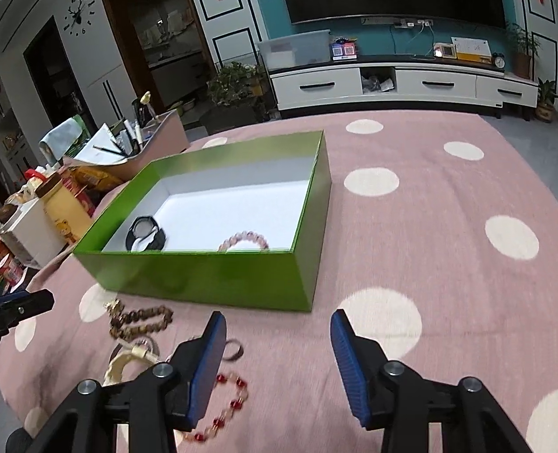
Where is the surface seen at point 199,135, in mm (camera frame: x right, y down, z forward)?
(-675, -790, 2190)

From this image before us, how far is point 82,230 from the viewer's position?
425mm

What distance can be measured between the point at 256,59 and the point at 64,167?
1872mm

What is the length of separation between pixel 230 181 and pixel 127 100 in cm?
270.8

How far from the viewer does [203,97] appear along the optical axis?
345.3 centimetres

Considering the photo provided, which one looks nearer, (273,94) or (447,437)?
(447,437)

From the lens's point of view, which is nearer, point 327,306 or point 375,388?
point 375,388

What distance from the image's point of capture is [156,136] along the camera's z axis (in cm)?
53.4

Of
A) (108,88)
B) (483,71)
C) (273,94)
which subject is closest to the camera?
(483,71)

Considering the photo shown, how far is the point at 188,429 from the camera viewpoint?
5.7cm

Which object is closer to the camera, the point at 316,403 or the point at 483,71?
the point at 316,403

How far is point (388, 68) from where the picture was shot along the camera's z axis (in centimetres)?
152.8

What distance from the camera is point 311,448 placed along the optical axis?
133 mm

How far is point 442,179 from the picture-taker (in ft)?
1.021

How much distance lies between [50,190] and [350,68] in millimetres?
1743

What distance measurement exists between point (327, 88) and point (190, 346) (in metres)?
1.880

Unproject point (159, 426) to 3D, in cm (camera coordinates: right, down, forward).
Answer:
(-3.0, 4.8, 4.9)

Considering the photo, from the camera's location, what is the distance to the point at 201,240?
1.071 ft

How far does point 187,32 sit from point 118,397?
444.5cm

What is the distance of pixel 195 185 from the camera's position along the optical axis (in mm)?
415

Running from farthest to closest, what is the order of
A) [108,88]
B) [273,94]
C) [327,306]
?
[108,88] → [273,94] → [327,306]

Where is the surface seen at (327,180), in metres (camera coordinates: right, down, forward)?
(0.056, -0.054, 0.311)

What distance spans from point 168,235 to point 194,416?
1.060 ft
